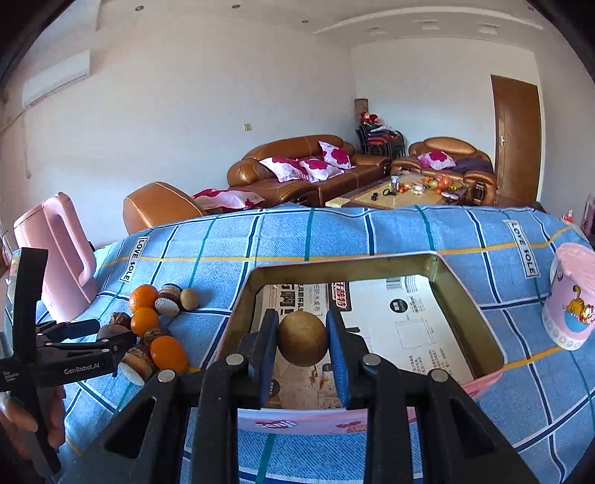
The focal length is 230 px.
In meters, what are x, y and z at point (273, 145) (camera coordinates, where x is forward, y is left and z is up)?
(2.469, 0.313, 1.315)

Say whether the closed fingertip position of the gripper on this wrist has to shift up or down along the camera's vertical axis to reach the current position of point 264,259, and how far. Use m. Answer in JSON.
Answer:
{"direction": "up", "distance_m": 0.033}

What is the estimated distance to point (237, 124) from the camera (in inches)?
88.38

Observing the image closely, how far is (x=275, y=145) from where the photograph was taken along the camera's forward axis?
2.469 m

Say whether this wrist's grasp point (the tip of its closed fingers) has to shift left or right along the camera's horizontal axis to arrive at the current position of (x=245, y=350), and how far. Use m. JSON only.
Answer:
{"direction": "left", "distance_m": 0.024}

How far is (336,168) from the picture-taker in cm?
248.8

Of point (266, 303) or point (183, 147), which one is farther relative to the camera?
point (183, 147)

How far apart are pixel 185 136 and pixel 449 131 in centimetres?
381.9

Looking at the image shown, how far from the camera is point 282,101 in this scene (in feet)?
8.344

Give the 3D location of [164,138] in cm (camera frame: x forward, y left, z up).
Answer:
(173.6, 133.4, 115.8)

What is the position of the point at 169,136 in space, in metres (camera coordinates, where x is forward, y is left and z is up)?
(1.761, 1.299, 1.180)

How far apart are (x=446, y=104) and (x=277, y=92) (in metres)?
2.720

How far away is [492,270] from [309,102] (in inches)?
138.17

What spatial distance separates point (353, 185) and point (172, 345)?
252.8cm

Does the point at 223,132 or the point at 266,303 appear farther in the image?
the point at 223,132

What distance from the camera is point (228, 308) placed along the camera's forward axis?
251 mm

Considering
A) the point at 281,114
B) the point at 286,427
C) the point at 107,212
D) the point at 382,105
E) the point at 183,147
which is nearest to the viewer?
the point at 286,427

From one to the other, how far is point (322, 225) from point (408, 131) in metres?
4.095

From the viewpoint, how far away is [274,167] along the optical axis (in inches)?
84.61

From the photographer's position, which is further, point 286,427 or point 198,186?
point 198,186

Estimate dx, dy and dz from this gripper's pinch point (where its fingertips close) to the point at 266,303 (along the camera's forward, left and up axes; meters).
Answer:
(0.111, 0.038, -0.014)

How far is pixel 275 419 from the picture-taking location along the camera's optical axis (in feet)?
0.348

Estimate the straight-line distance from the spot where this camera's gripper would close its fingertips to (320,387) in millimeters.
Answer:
73

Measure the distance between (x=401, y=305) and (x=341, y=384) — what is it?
16.6 cm

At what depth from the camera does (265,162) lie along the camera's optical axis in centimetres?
222.6

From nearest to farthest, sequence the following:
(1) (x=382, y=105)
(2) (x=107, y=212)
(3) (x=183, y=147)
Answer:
(2) (x=107, y=212), (3) (x=183, y=147), (1) (x=382, y=105)

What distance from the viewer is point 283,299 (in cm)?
24.1
